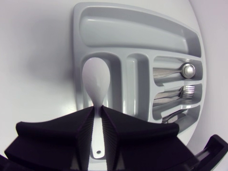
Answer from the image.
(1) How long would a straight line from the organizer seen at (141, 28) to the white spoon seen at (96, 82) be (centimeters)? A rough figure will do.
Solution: about 18 cm
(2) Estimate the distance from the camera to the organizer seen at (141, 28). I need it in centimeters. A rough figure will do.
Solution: about 21 cm
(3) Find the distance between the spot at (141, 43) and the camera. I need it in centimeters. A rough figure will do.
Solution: about 21 cm
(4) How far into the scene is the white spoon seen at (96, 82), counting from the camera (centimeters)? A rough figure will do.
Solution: about 10 cm
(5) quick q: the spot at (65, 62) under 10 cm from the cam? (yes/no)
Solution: no
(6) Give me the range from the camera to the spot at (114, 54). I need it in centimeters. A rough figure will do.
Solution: about 15 cm
